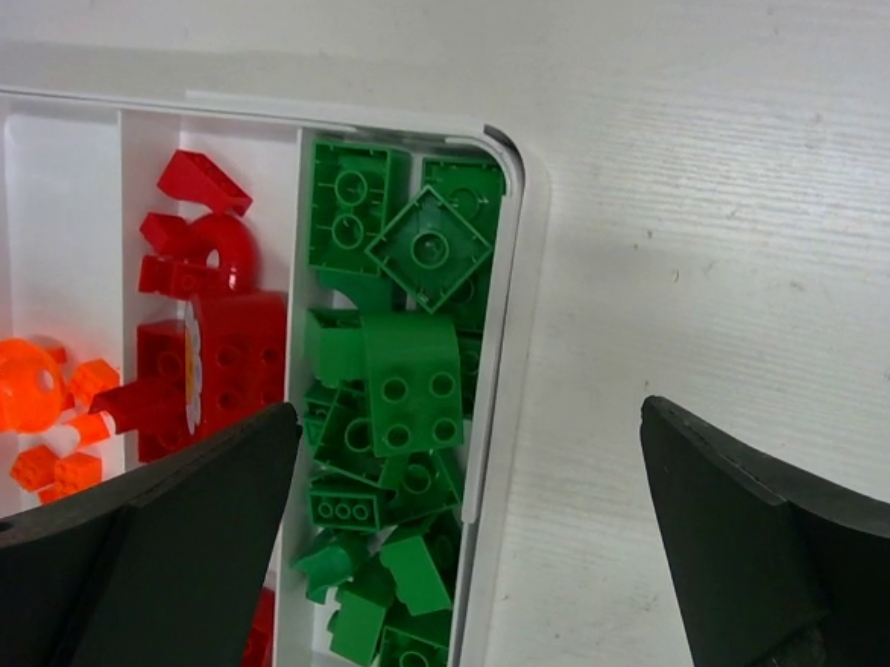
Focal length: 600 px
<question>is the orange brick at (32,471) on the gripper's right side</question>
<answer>No.</answer>
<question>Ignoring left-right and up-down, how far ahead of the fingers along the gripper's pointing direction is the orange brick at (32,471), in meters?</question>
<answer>Still 0.060m.</answer>
